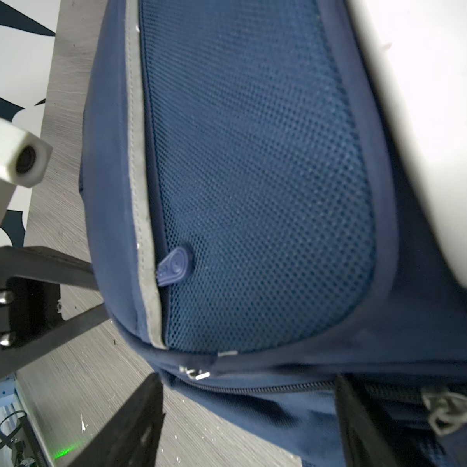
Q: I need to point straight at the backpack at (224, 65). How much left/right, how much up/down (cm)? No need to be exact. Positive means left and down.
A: [1, -10]
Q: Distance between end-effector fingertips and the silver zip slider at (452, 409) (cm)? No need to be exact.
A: 6
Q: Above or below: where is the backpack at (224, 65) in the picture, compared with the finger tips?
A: above
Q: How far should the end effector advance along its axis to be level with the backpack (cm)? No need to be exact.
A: 4
